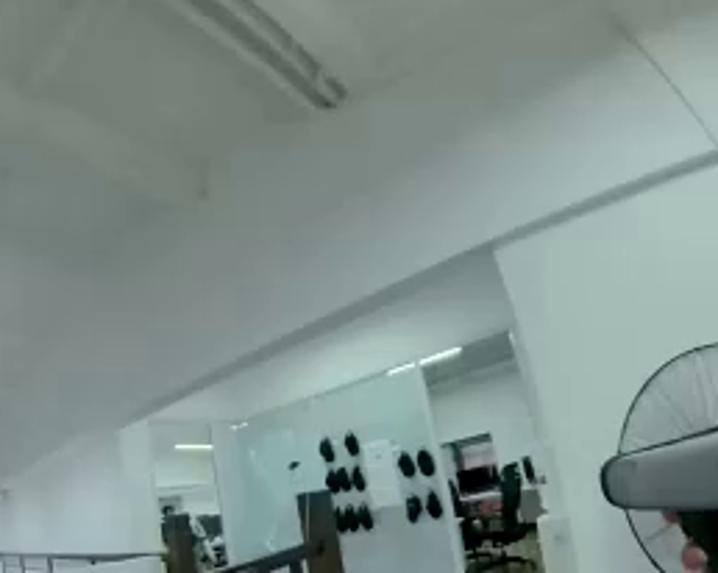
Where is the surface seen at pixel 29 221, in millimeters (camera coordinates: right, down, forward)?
(-2493, -662, 2761)

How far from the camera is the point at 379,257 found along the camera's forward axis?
2.191m

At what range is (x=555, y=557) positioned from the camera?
214.6cm

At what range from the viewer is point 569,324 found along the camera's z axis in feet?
5.736

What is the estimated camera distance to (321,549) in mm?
1888

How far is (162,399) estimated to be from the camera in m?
2.816

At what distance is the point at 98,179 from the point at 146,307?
102.7 centimetres

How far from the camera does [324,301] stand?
2278 millimetres

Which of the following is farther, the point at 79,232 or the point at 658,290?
the point at 79,232

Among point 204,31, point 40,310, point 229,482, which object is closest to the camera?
point 204,31

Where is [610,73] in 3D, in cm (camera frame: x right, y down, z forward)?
(119.6, -106.2, 192.1)

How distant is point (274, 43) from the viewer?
212.5 centimetres

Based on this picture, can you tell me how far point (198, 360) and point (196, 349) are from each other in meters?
0.088

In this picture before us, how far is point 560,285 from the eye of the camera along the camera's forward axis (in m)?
1.813

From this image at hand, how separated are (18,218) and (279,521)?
159.06 inches

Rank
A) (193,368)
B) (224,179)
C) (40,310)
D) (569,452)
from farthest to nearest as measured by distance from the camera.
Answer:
1. (40,310)
2. (224,179)
3. (193,368)
4. (569,452)

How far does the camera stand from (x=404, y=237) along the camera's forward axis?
7.090 feet

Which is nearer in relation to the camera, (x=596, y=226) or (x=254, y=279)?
(x=596, y=226)

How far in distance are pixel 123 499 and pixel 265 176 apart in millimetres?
3180

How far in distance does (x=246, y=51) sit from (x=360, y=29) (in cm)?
61.2

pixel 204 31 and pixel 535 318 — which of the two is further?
pixel 204 31

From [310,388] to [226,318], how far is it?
1.964m

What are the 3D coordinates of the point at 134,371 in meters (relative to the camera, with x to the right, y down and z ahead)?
(-1.767, 0.606, 2.982)
